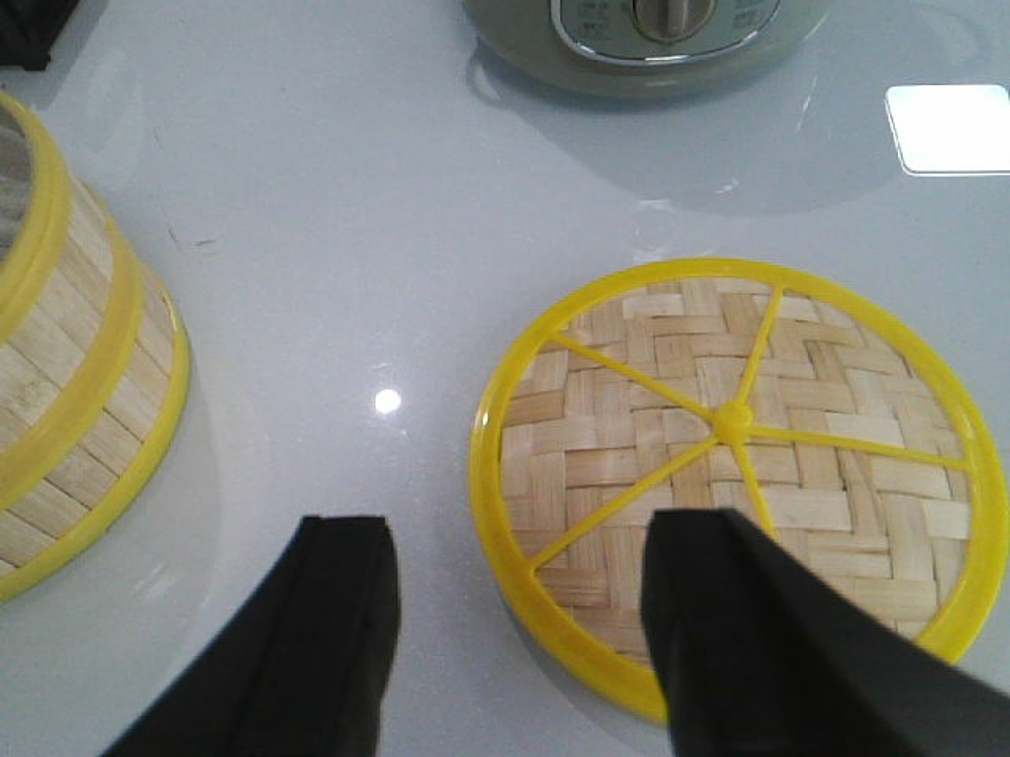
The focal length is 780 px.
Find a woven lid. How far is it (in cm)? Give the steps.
Position in the image: (748, 387)
Edges: (479, 524), (982, 426)
Size in pixels = √((982 − 479)² + (524 − 426)²) = 512 px
Actual size ≈ 22.0 cm
Depth = focal length × actual size ÷ size in pixels = 780 × 22.0 ÷ 512 = 33.5 cm
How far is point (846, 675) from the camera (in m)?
0.069
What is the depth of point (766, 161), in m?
0.463
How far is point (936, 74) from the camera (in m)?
0.491
